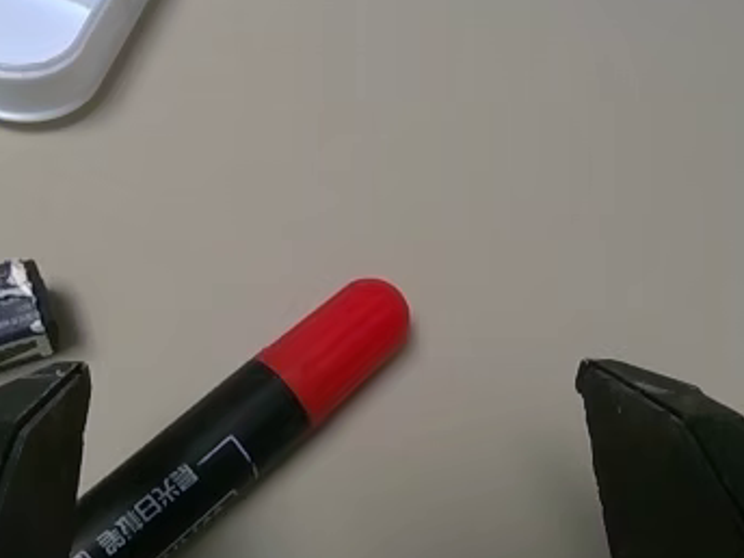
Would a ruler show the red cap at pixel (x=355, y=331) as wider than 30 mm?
No.
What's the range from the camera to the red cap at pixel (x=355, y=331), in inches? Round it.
Looks like 7 in.
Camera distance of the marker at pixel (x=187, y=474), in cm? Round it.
Around 15 cm.
